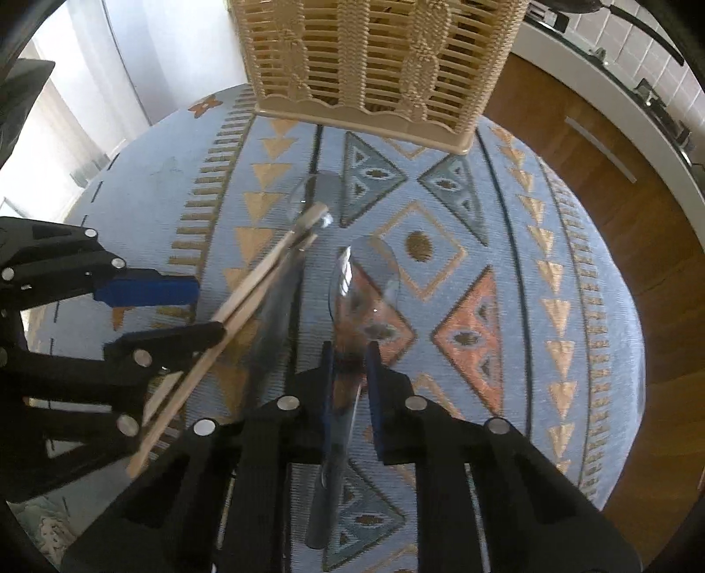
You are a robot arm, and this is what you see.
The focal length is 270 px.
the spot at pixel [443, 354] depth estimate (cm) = 13.0
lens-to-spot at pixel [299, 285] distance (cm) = 14.1
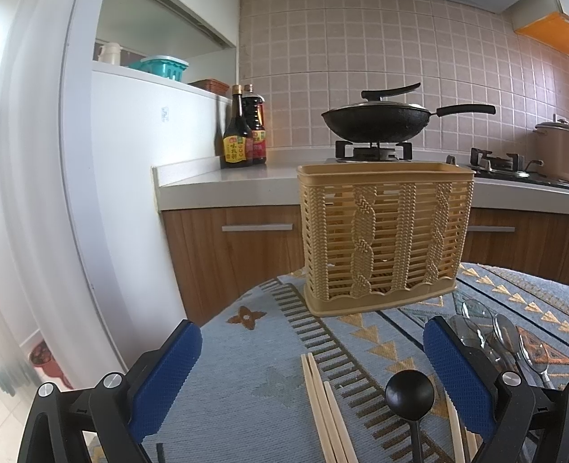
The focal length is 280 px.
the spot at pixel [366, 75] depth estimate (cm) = 91.0
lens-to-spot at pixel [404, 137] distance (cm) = 66.8
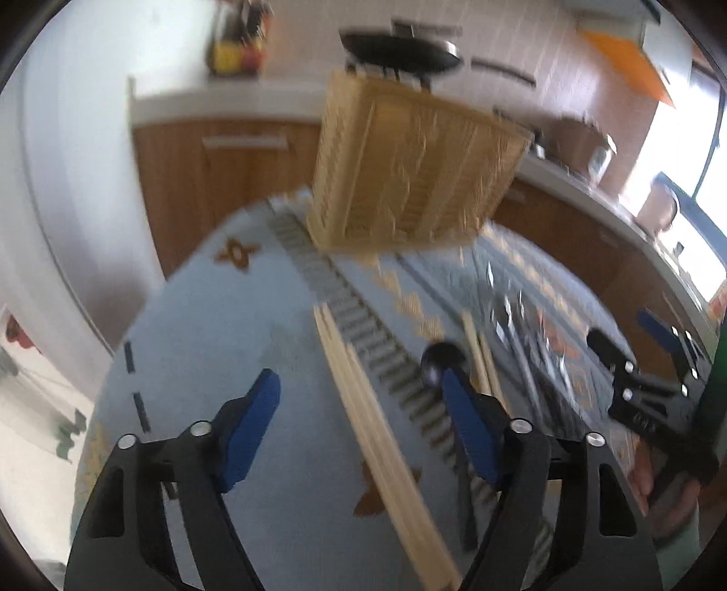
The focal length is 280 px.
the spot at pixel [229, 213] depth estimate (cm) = 45.6
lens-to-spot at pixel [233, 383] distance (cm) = 14.8
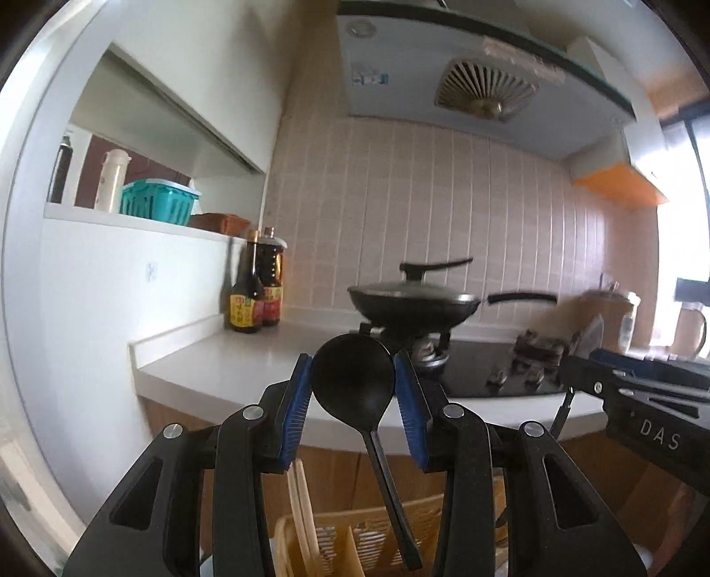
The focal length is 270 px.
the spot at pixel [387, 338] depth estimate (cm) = 63.3
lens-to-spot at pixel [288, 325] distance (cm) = 81.9
